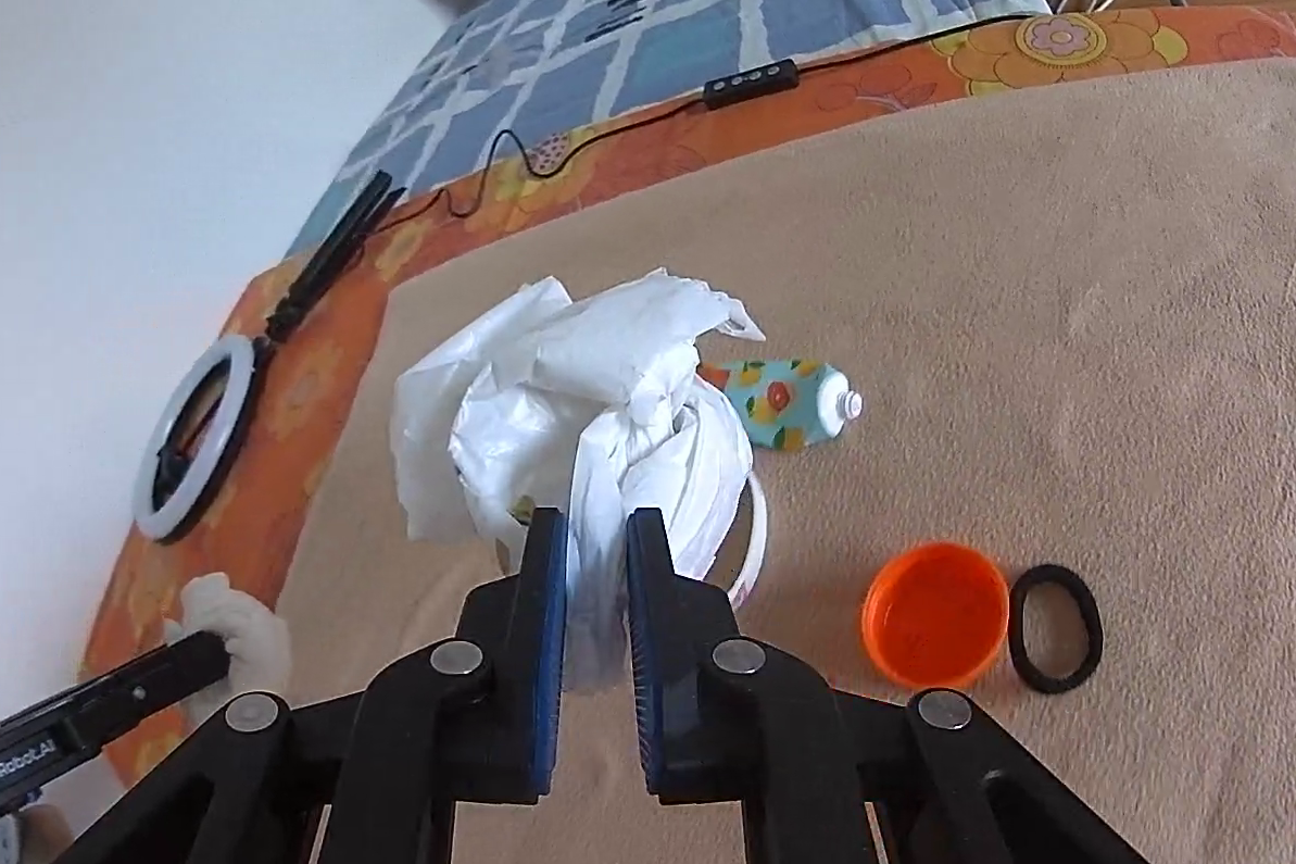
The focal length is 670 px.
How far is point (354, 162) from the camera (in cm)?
95.4
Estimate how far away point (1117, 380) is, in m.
0.182
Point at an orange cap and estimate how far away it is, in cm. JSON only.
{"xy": [938, 601], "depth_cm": 17.2}
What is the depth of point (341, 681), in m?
0.304
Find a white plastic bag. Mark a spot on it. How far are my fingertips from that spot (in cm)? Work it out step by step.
Where the fingertips would meet: pixel (602, 539), depth ≈ 12.9 cm
White plastic bag: pixel (582, 410), depth ≈ 13.3 cm
Ahead = object depth − fingertip depth = 13.3 − 12.9 = 0.4 cm
Right of the fingertips ≈ -0.4 cm
Down from the fingertips ≈ -2.6 cm
Total distance = √(ahead² + right² + down²) = √(0.4² + (-0.4)² + (-2.6)²) = 2.7 cm
